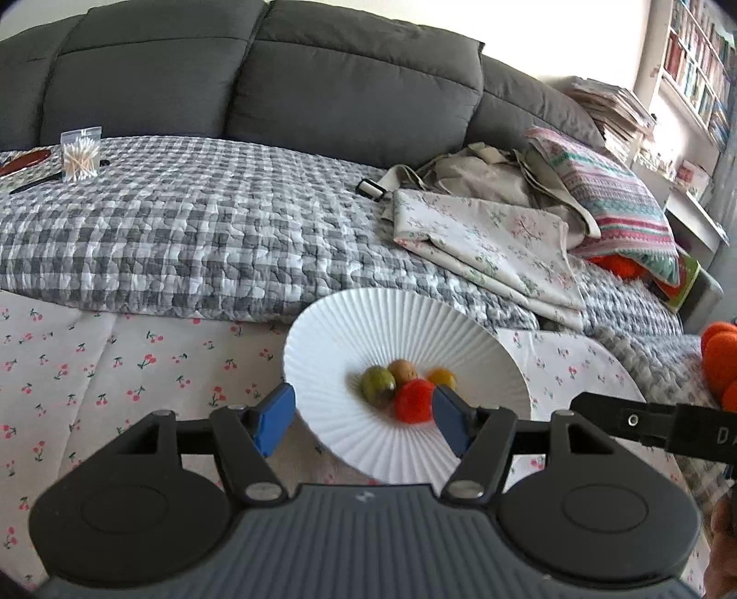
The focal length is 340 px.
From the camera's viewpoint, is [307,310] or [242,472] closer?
[242,472]

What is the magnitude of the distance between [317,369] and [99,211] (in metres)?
0.30

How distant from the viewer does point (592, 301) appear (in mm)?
474

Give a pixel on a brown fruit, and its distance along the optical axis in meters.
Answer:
(401, 370), 0.289 meters

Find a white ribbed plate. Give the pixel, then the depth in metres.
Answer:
(391,323), 0.337 metres

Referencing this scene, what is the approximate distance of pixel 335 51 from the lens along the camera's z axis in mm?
640

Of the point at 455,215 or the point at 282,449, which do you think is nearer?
the point at 282,449

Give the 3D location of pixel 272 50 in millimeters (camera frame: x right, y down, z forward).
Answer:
(-217, -614, 623)

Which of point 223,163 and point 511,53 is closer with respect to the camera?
point 223,163

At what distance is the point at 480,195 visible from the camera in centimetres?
58.7

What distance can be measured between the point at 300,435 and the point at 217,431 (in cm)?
17.0

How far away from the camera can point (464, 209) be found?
537 millimetres

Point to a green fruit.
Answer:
[377,385]

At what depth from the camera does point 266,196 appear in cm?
41.2

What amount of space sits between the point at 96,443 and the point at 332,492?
0.23 m

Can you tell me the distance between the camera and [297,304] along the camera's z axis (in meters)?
0.33

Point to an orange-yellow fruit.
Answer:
(442, 378)

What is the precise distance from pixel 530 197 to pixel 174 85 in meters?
0.82

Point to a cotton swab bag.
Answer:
(80, 154)

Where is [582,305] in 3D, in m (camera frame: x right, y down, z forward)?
(0.319, -0.006, 0.427)

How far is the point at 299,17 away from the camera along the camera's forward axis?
2.022ft

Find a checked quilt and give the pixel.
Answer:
(207,231)

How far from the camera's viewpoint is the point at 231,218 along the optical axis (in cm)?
34.3
